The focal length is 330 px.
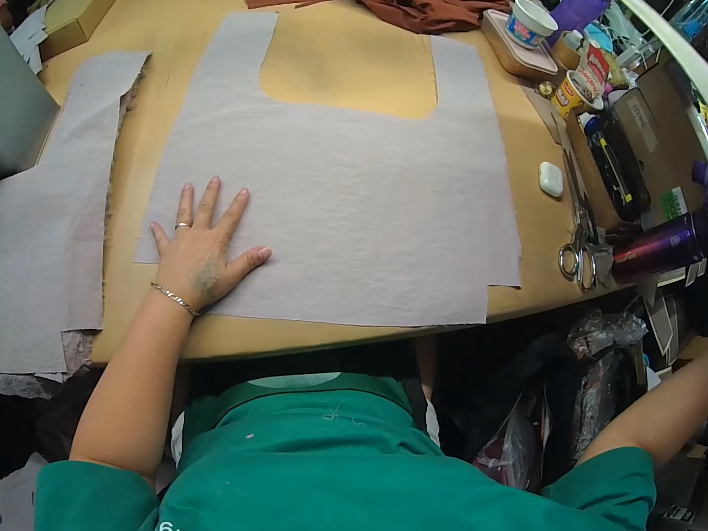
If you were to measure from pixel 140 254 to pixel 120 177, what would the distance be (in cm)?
11.7

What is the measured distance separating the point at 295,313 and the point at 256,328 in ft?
0.14

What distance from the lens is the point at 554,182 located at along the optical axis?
41.9 cm

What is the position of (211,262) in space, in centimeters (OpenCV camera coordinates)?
(-13.7, -0.3, 29.2)

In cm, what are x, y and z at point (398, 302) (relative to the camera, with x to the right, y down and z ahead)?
(4.8, 4.0, 34.7)

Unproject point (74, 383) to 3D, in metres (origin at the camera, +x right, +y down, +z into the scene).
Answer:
(-0.415, 0.174, 0.322)

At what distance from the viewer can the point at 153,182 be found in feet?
1.10

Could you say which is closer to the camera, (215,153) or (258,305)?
(258,305)

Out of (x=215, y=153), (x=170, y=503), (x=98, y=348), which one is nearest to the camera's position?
(x=170, y=503)

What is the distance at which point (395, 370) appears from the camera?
42.2 cm

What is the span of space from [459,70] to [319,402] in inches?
21.61

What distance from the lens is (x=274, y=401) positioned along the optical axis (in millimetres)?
304

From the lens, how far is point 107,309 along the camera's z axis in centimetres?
29.1

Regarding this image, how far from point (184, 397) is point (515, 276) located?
1.542 feet

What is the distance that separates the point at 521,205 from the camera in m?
0.41

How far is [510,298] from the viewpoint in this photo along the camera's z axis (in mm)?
372

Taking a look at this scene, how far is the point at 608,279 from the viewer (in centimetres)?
40.9

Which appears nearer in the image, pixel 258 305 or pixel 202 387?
pixel 258 305

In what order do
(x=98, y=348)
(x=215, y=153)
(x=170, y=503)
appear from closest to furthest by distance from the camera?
(x=170, y=503) < (x=98, y=348) < (x=215, y=153)

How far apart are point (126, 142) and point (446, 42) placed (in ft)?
1.84

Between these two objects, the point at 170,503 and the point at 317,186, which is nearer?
the point at 170,503

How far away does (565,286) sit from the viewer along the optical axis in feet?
1.29

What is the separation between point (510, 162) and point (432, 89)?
0.16 metres
